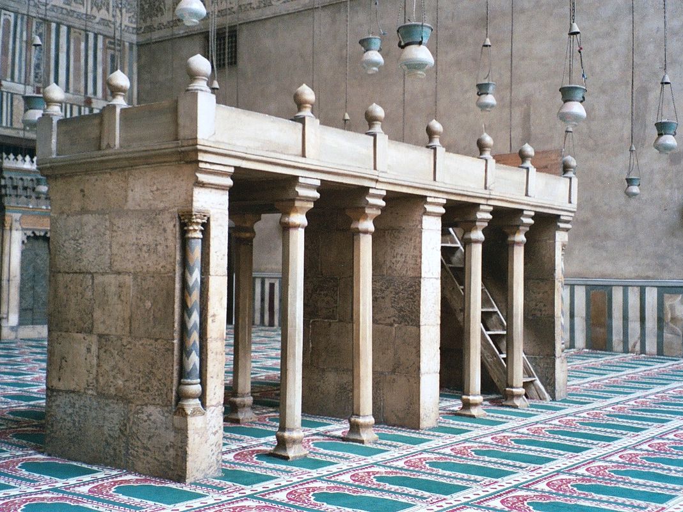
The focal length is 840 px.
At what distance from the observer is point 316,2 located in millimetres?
17462

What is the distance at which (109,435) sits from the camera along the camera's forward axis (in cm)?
569

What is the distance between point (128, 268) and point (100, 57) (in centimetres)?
1564

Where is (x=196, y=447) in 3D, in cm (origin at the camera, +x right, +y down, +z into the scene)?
(-91, 120, 528)

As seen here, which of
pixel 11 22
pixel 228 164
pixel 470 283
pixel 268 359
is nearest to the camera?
pixel 228 164

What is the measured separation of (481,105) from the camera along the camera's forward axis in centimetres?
1036

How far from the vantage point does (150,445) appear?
5415 mm

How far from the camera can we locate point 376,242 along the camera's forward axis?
7559mm

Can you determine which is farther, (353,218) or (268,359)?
(268,359)

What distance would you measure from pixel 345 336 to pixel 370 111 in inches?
83.0

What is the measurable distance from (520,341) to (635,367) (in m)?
4.43

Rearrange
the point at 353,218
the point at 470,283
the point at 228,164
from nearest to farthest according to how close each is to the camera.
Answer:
the point at 228,164 → the point at 353,218 → the point at 470,283

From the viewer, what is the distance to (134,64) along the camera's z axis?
20.8 meters

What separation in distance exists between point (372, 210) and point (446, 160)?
1170 mm

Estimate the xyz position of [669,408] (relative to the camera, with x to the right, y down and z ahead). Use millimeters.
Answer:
(3397, 1580, 8635)

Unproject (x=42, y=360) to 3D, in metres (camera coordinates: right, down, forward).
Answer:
(-4.29, 1.50, 12.10)

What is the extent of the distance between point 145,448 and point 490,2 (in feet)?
39.6

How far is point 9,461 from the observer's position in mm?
5801

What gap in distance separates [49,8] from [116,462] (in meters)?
15.8

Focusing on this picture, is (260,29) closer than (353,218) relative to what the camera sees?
No

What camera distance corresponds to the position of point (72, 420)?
594 cm

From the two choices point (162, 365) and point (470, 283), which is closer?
point (162, 365)

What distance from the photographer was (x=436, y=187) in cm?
732
